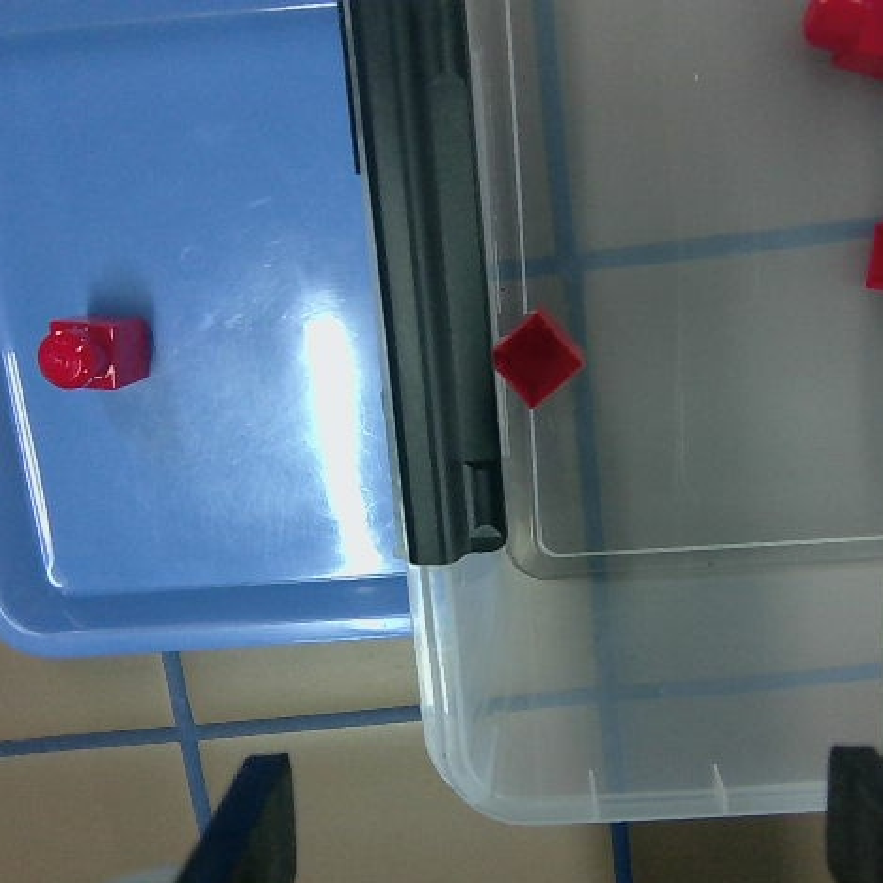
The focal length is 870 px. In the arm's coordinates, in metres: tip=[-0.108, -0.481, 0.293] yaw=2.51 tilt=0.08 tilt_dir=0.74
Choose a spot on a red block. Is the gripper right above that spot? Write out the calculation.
Red block: pixel (539, 358)
Spot straight below the gripper: (524, 457)
Error right in the image ≈ 0.006 m
Error up in the image ≈ 0.056 m
Image right, in the arm's axes = (cos(yaw), sin(yaw)) = (cos(2.51), sin(2.51)) = (-0.807, 0.590)
Image up, in the arm's axes = (-sin(yaw), cos(yaw)) = (-0.590, -0.807)
Move = error right * image right + error up * image up = 0.006 * (-0.807, 0.590) + 0.056 * (-0.590, -0.807) = (-0.038, -0.042) m
Target = tip + move = (-0.108, -0.481) + (-0.038, -0.042) = (-0.146, -0.523) m
Length of the move = sqrt((-0.038)^2 + (-0.042)^2) = 0.057 m
Lined up (within 0.02 m)? 0.057 >= 0.02, so no
